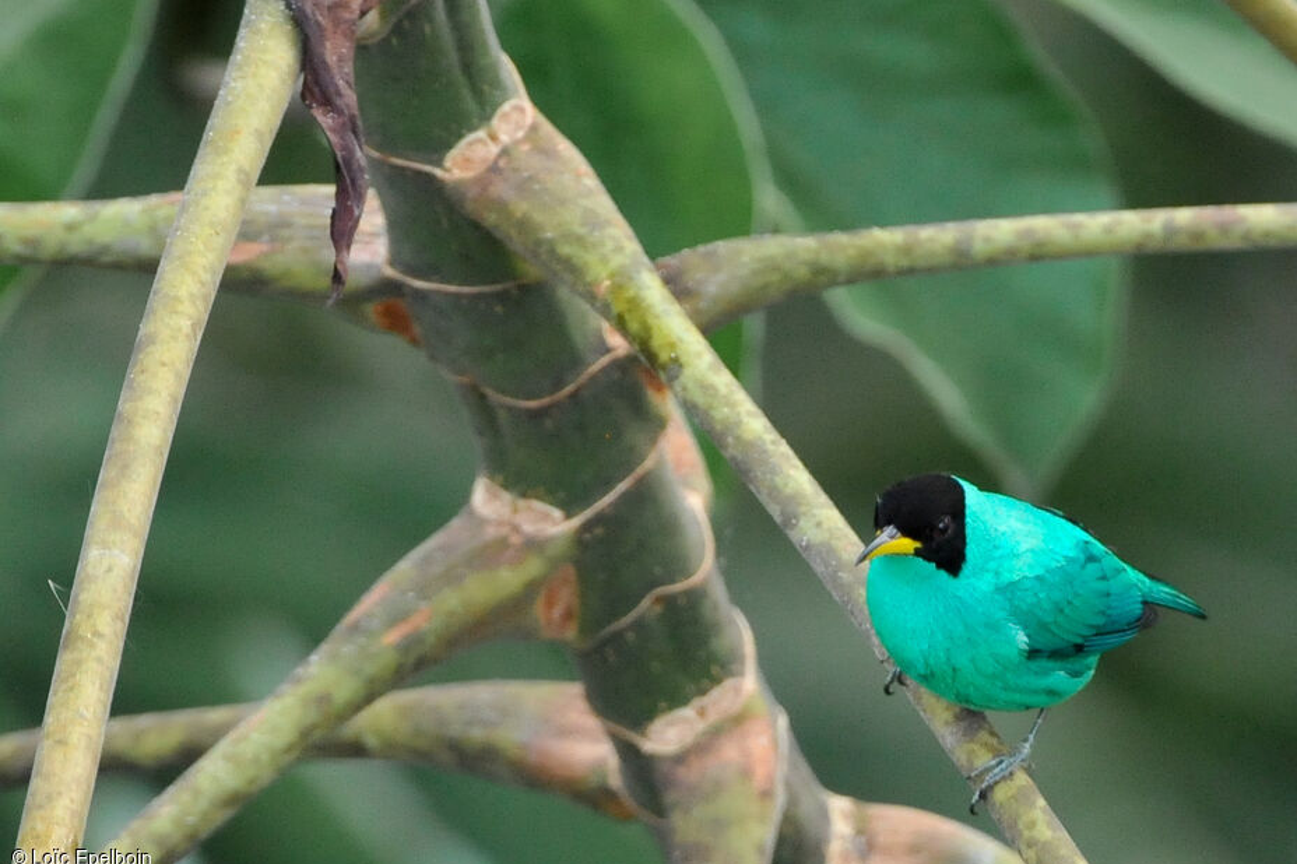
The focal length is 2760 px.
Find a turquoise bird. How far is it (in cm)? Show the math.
Position in the image: (1000, 600)
Edges: (865, 548), (1202, 617)
Apparent size = √((1202 − 865)² + (617 − 548)²) = 344 px
Real size ≈ 10.5 cm
Distance from the camera = focal length × real size ÷ apparent size = 2760 × 10.5 ÷ 344 = 84.2 cm
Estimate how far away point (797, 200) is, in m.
1.04
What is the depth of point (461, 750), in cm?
79.0
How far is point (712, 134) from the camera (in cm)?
86.9
